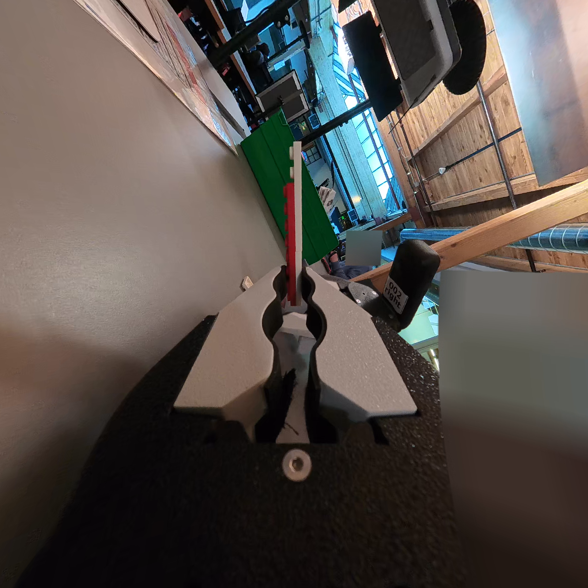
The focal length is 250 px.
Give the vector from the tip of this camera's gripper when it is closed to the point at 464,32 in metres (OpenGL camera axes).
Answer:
(0.869, 1.322, -1.108)

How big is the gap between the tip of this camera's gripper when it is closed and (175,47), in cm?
40.0

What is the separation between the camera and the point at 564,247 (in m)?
2.10

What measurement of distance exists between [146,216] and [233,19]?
605.4cm

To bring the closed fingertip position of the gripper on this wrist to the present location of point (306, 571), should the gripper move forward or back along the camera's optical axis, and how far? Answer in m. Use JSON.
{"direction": "back", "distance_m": 0.114}

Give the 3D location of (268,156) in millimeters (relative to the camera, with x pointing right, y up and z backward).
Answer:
(-51, 272, -488)

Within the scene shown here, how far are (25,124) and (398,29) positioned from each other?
1.987ft

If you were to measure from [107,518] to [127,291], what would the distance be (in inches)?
3.64

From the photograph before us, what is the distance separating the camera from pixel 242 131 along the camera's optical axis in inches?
23.71

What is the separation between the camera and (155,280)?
133mm

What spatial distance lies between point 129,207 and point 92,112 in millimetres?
58

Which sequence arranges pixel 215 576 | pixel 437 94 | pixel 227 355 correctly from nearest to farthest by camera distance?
pixel 215 576, pixel 227 355, pixel 437 94

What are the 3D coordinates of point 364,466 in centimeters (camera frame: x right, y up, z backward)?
(1.4, -3.5, -4.9)

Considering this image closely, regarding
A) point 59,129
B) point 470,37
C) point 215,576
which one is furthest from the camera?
point 470,37

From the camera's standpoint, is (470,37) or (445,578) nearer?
(445,578)

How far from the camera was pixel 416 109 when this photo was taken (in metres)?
4.98

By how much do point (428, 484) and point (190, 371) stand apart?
0.208 feet

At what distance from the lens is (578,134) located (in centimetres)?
167.8

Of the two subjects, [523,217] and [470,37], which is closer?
[470,37]

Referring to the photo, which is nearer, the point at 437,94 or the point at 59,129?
the point at 59,129

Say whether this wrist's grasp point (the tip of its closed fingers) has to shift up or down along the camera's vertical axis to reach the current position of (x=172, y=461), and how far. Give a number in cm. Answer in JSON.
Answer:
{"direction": "down", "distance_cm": 4.9}

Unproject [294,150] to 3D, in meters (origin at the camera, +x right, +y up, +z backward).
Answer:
(0.000, 0.062, -0.107)

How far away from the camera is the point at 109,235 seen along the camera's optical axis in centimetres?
11.6

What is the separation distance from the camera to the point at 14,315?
2.89 inches

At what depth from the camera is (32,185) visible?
0.305 feet

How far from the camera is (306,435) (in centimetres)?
23.2

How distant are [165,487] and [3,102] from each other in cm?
15.0
